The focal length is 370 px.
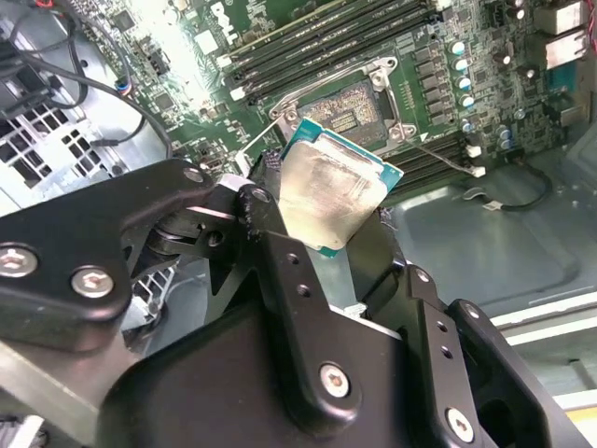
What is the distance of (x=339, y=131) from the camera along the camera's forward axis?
0.30 metres

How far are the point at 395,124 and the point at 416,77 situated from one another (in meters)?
0.04

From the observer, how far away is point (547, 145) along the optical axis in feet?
0.98

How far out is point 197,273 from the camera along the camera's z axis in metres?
0.39

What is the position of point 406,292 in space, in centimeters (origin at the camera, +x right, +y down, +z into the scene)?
(3.2, 2.1, 10.9)

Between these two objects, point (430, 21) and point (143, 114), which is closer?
point (430, 21)

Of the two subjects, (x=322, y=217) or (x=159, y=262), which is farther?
(x=322, y=217)

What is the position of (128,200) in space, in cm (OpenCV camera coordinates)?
(-3.8, -0.5, 8.3)

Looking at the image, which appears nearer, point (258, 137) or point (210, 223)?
point (210, 223)

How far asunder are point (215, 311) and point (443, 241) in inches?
8.99

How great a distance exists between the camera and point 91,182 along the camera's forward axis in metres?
0.30

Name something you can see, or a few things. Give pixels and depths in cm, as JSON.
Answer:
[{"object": "cpu", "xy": [334, 196], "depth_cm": 14.6}]

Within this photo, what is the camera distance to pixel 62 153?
284 mm

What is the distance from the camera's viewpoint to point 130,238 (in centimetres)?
8.0

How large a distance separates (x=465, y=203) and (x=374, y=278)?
21.3 centimetres

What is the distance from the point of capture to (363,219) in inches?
5.98

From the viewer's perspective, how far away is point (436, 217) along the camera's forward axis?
1.012 feet

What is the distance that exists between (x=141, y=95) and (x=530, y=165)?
0.31 meters
